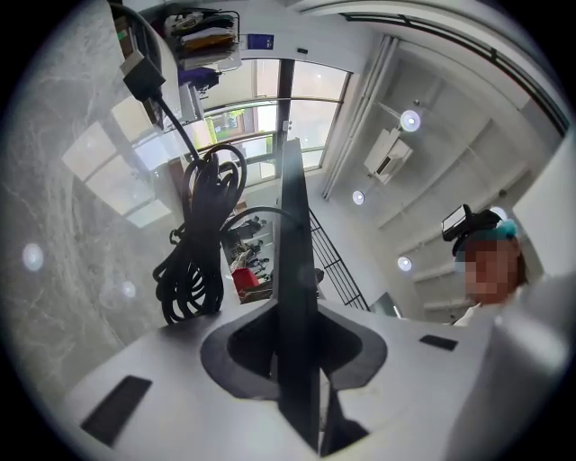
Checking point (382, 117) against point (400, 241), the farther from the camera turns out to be point (400, 241).
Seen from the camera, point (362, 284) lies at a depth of 4.83 m.
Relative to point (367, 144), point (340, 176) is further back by 1.23 m.
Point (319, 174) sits 5.14 m from the camera.
